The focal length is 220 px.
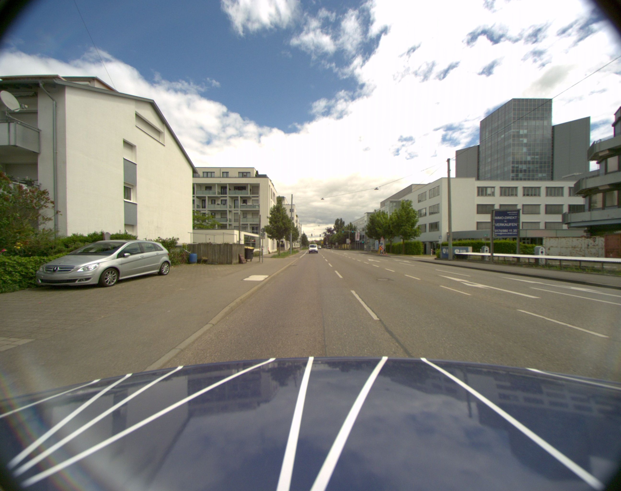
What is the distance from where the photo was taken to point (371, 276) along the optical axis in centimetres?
1102

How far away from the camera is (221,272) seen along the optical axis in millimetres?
12154

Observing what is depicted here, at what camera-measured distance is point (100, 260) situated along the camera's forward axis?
713 centimetres

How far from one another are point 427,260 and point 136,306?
22.4 m

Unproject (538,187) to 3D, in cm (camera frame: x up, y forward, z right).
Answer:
(1283, 4657, 4853)

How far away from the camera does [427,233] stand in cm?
4915

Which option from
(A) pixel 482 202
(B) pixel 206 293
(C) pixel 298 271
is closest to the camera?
(B) pixel 206 293

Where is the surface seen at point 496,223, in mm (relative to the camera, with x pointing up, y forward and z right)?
(1864, 16795, 14258)

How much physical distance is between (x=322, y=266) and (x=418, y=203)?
152 ft

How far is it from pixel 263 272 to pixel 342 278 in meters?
4.89

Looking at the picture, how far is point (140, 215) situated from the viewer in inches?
602

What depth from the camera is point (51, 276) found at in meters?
6.33

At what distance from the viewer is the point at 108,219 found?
12893mm

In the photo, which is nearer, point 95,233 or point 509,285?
point 509,285

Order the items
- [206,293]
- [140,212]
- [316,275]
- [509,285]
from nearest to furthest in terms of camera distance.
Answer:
[206,293], [509,285], [316,275], [140,212]

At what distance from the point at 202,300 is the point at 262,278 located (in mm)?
4203

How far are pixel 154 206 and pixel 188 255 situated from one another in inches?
176

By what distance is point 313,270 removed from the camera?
13.6 m

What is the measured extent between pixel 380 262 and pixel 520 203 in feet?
155

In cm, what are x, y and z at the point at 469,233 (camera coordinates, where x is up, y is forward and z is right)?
(256, 3866, 2806)

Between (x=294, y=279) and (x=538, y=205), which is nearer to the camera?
(x=294, y=279)

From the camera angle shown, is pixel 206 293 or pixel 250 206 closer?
pixel 206 293

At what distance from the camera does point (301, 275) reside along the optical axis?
40.6ft
